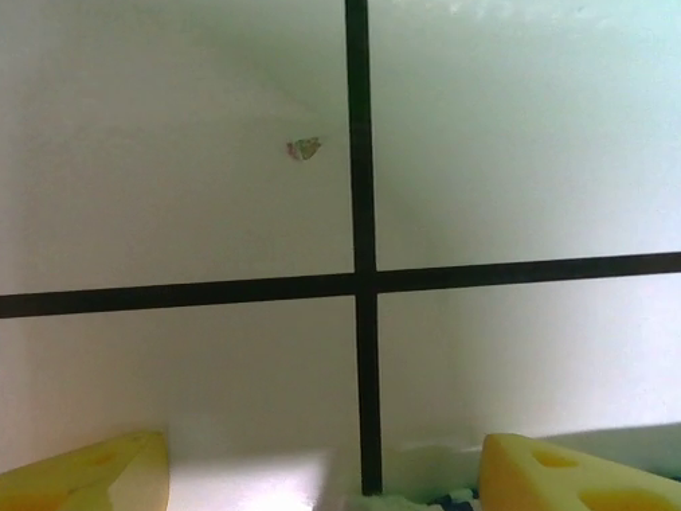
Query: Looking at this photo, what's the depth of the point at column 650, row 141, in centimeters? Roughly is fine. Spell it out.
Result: ten centimetres
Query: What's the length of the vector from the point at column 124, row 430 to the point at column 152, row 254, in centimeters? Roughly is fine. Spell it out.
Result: three centimetres
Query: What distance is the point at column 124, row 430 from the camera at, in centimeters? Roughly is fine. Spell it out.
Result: nine centimetres
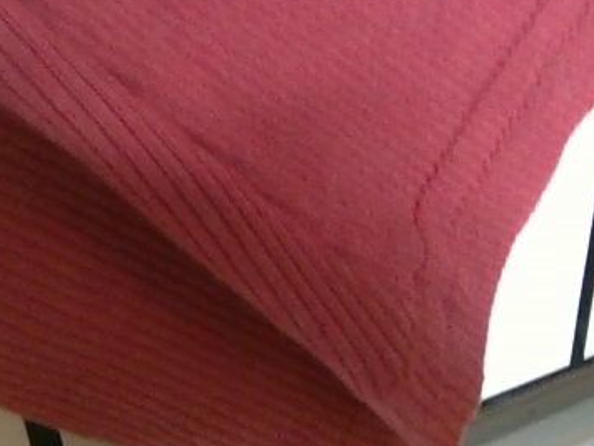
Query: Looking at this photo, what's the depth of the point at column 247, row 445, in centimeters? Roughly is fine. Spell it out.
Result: nine centimetres
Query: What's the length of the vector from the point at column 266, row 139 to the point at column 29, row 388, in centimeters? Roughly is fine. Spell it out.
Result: four centimetres
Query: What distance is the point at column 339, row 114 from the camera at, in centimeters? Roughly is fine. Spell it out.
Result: eight centimetres
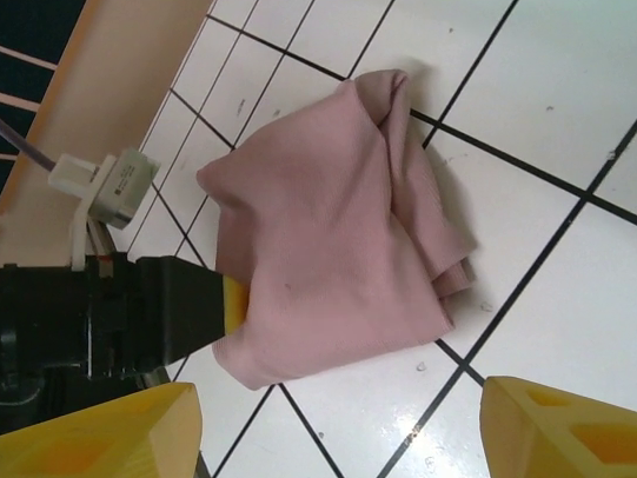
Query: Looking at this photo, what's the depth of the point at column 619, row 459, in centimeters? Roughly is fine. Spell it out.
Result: seven centimetres
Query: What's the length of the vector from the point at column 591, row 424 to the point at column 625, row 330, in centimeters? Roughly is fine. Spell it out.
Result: fifteen centimetres
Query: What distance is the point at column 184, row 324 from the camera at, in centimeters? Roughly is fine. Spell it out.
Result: twenty-five centimetres
